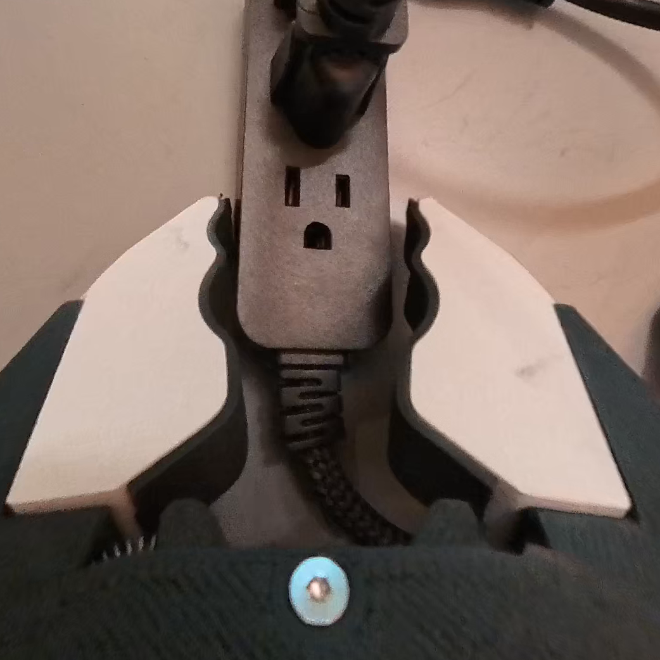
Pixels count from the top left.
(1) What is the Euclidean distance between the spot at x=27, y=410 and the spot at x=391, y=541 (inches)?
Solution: approx. 3.6 inches
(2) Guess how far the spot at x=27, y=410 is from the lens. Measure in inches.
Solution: approx. 2.9 inches
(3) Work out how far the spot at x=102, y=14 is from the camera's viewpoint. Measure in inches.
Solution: approx. 5.7 inches
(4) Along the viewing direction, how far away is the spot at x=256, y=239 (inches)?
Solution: approx. 4.7 inches
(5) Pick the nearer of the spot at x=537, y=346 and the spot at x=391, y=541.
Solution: the spot at x=537, y=346
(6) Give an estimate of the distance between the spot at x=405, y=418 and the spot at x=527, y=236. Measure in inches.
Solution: approx. 4.1 inches
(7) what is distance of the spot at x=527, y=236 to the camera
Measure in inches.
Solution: approx. 6.1 inches
